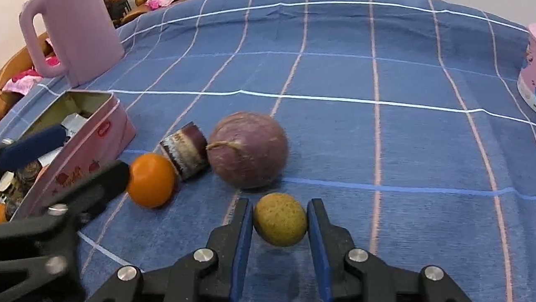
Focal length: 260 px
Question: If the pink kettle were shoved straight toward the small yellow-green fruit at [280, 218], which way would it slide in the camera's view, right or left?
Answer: Right.

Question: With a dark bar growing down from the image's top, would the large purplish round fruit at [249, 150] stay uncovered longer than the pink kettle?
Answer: Yes.

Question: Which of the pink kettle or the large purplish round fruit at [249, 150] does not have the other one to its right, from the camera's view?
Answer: The large purplish round fruit.

